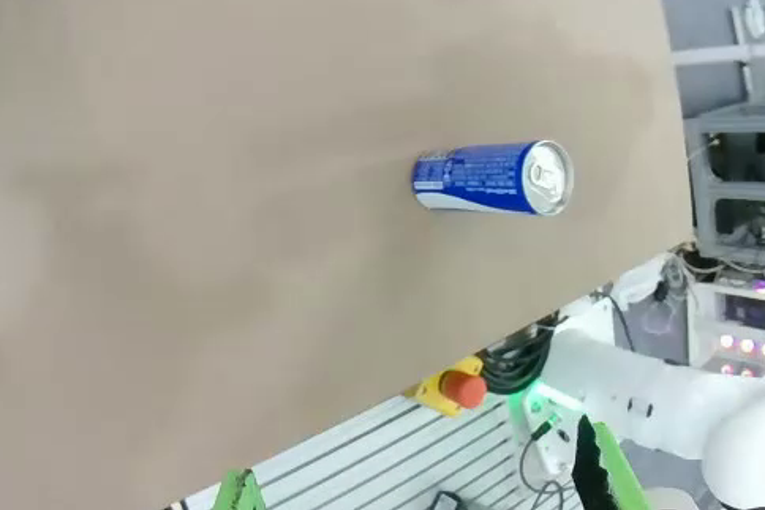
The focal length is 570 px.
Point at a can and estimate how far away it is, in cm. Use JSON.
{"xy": [522, 177], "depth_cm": 36.0}
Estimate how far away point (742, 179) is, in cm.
220.2
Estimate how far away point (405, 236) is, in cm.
47.8
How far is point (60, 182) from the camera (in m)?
0.33
